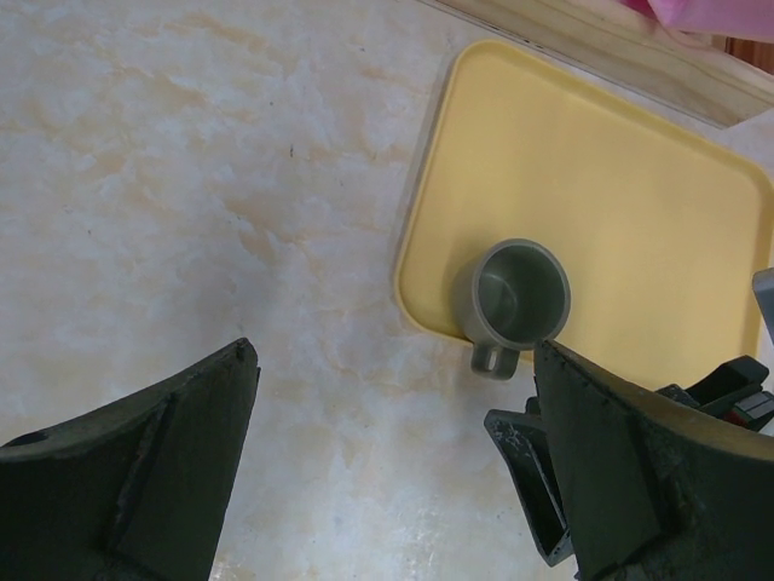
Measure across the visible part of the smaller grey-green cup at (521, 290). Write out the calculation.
Actual size ≈ 7.2 cm
Edges: (469, 338), (556, 259)
Size in the image = √((556 - 469)² + (338 - 259)²) = 118 px
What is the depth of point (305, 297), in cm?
30.1
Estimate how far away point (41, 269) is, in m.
0.263
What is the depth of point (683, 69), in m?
0.350
